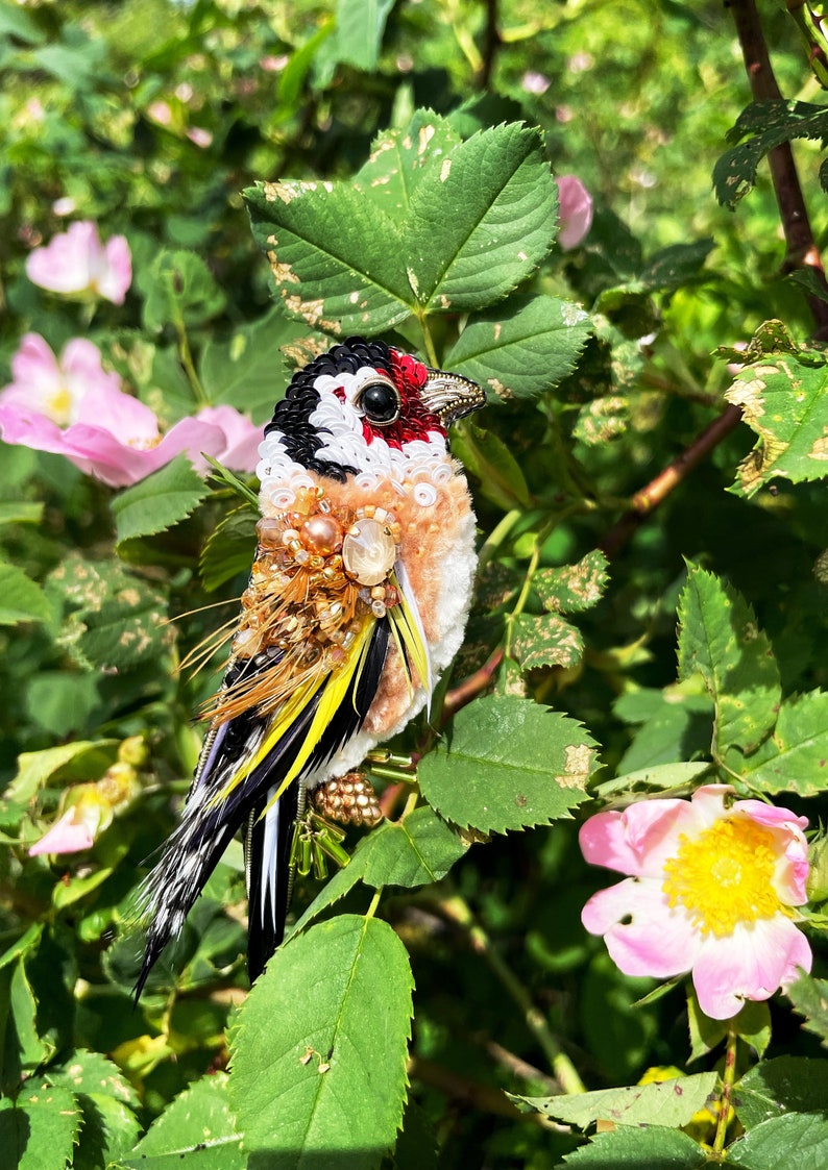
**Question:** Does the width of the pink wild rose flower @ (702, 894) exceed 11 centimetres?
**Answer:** no

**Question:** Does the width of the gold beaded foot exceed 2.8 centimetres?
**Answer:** no

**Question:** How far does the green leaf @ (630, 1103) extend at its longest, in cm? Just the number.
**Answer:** 3.6

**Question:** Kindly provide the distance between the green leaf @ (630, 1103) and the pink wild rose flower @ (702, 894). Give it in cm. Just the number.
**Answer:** 3.9

